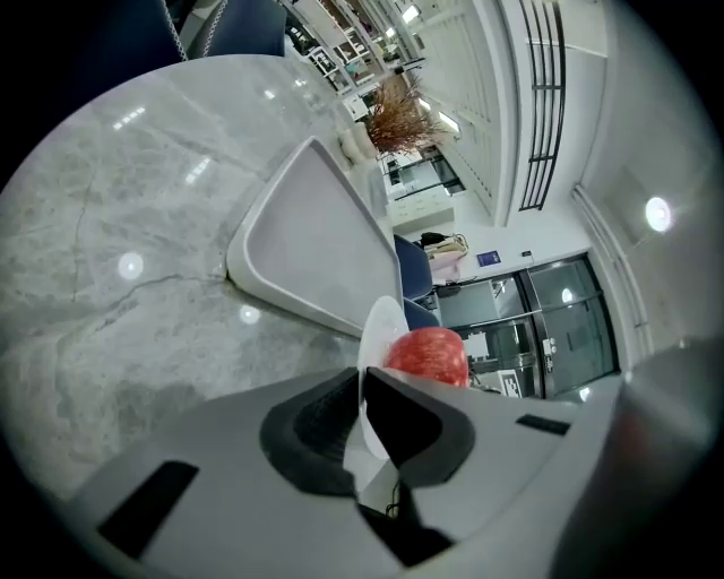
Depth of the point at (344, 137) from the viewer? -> 0.362 m from the camera.
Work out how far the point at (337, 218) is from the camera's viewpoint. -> Depth: 0.263 m.
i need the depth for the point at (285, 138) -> It's 0.195 m away.
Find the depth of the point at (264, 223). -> Roughly 0.140 m from the viewpoint.
